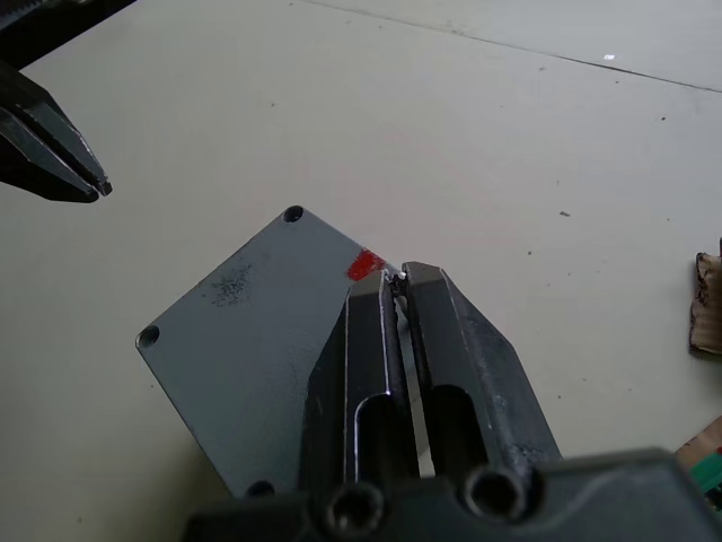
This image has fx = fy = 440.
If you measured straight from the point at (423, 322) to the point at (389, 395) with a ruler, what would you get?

18 mm.

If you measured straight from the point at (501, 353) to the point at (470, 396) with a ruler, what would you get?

11 mm.

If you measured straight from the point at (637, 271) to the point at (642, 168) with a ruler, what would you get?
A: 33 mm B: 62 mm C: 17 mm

B

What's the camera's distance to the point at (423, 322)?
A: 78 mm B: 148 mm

A

